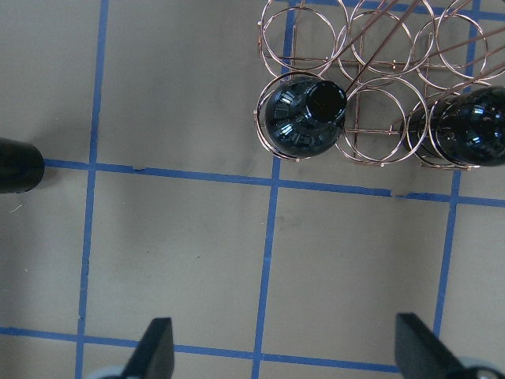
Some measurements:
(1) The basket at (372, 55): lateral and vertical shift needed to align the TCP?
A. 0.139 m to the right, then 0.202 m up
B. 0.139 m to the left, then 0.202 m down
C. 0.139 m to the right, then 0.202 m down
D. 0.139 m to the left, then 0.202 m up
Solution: A. 0.139 m to the right, then 0.202 m up
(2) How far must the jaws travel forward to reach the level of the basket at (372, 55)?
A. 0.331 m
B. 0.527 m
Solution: A. 0.331 m
